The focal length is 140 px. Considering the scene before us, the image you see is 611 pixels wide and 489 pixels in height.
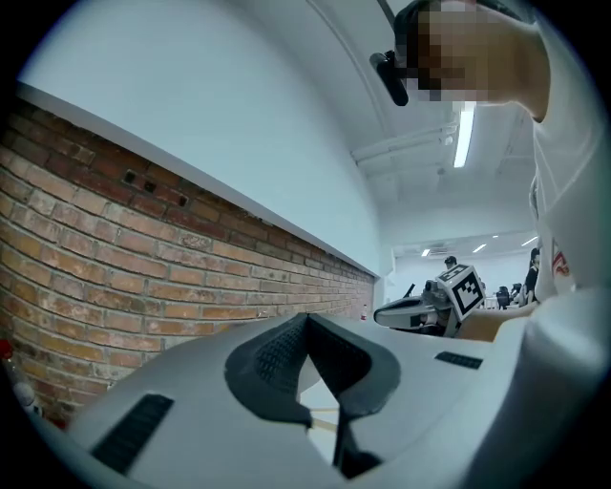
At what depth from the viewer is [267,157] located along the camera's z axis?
0.525 meters

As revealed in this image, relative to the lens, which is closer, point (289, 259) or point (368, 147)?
point (289, 259)

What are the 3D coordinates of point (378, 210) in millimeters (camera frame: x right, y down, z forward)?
(1629, -740, 2939)

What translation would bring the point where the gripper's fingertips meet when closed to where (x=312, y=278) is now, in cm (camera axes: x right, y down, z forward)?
(4.6, 17.6, 83.8)

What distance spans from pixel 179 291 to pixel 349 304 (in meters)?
1.509

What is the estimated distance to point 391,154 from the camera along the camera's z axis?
1.478 metres

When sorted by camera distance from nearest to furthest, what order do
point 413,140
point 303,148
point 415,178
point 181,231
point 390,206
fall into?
1. point 181,231
2. point 303,148
3. point 413,140
4. point 415,178
5. point 390,206

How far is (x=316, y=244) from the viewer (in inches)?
34.43

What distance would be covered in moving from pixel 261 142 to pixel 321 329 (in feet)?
2.120

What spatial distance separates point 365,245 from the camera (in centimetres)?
162.3

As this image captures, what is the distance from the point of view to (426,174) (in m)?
2.037

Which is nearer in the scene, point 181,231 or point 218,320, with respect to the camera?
point 181,231

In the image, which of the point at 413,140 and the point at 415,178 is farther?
the point at 415,178

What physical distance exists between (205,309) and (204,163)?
0.467 metres

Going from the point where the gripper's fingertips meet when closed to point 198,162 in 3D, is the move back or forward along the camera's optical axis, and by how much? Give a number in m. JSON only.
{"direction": "forward", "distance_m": 0.204}

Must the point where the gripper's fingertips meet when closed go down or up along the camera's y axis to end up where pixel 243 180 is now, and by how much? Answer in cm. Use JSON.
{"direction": "up", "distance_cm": 26.6}

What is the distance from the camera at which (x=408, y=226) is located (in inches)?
100.07

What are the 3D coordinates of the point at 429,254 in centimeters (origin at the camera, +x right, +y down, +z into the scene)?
(453.5, 38.1, 430.2)

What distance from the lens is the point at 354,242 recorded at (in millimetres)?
1300

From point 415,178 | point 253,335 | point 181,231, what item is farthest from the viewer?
point 415,178

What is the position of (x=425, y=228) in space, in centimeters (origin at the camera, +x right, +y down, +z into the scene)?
(235.9, -30.1, 233.6)

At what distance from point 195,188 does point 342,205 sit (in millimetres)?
989

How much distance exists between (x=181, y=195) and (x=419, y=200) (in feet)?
11.916

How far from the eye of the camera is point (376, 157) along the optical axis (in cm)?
158.8

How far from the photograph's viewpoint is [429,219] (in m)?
2.328

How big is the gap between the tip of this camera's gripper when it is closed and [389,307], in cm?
22.1

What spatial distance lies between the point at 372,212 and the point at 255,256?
7.298 feet
